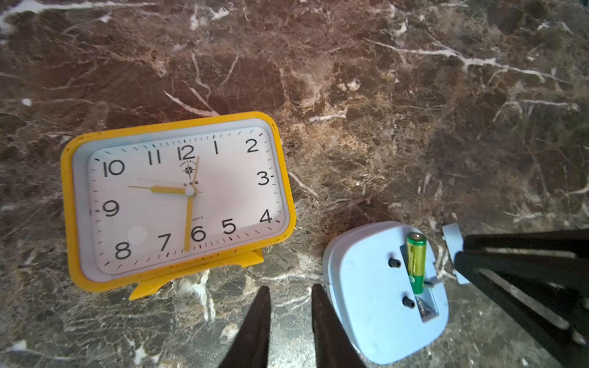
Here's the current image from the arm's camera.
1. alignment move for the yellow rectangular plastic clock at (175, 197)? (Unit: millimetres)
Left by 85 millimetres; up by 7 millimetres.
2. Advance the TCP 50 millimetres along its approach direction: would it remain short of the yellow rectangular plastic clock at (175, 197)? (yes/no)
Yes.
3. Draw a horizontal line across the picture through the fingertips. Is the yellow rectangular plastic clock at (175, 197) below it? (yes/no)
No.
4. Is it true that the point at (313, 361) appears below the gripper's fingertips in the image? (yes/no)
Yes.
